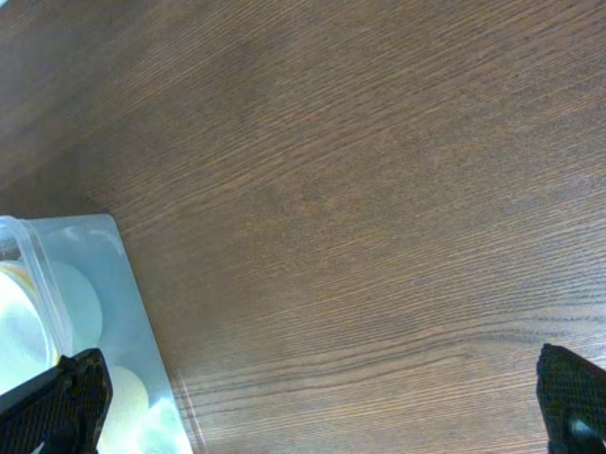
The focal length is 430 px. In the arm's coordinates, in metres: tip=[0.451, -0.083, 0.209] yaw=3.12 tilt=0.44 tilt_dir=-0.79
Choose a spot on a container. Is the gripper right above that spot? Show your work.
Container: pixel (42, 251)
Going straight down, the gripper lands at: (413, 229)
Offset right in the image ~ -0.248 m
Offset up in the image ~ -0.017 m
Image right, in the arm's axes = (cos(yaw), sin(yaw)) = (cos(3.12), sin(3.12)) = (-1.000, 0.022)
Image up, in the arm's axes = (-sin(yaw), cos(yaw)) = (-0.022, -1.000)
Move = offset right * image right + offset up * image up = -0.248 * (-1.000, 0.022) + (-0.017) * (-0.022, -1.000) = (0.248, 0.012) m
Goal = tip + move = (0.451, -0.083) + (0.248, 0.012) = (0.699, -0.071) m
Length of the move = sqrt(0.248**2 + 0.012**2) = 0.248 m
Lined up (within 0.02 m)? 0.248 >= 0.02, so no
